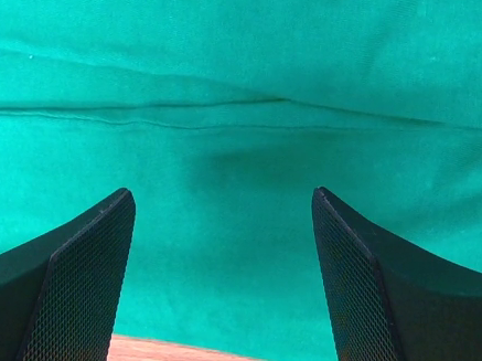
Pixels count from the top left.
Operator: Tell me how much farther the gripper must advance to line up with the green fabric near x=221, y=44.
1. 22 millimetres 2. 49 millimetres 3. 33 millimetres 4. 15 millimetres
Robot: 2
